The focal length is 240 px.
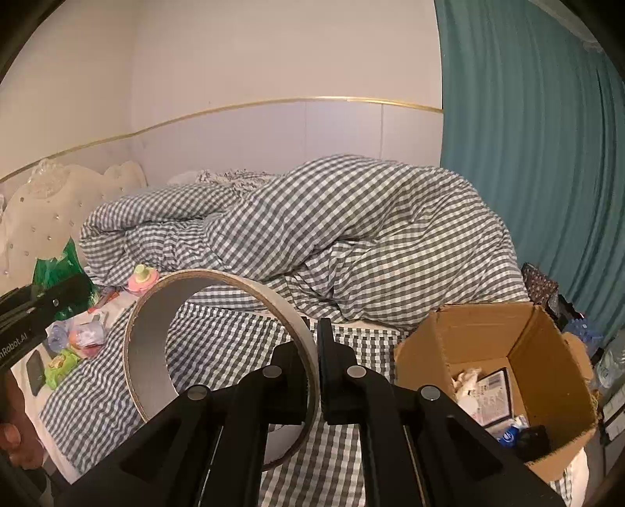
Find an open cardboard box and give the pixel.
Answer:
(547, 351)

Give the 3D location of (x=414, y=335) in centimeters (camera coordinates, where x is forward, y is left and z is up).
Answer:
(34.6, -16.1, -11.8)

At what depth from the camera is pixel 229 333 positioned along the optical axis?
496 mm

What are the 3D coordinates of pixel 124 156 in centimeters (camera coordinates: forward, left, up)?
(124.4, 137.9, 77.5)

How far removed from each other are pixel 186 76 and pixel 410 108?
4.437ft

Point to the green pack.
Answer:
(54,268)

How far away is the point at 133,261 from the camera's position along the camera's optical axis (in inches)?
22.19

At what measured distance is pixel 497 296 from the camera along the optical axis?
0.411m

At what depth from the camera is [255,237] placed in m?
0.479

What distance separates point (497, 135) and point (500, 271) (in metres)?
1.120

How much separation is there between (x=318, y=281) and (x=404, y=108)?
3.436 ft

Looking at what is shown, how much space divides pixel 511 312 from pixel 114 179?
1952mm

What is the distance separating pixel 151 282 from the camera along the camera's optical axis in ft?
1.494

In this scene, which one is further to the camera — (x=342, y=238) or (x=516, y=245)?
(x=516, y=245)

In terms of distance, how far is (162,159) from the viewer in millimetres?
1322

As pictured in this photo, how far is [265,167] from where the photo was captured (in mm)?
1262

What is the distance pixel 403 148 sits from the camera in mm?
1083

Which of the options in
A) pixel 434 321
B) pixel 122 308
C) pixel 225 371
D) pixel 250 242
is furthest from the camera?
pixel 122 308

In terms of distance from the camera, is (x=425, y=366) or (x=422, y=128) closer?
(x=425, y=366)
